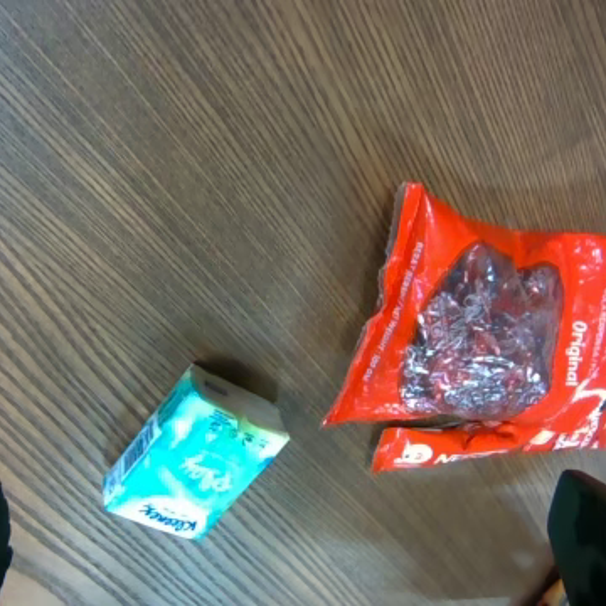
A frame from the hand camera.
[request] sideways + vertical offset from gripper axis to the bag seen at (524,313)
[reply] right by 4.1 inches, down by 1.2 inches
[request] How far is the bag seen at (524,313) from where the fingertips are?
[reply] 6.7 inches
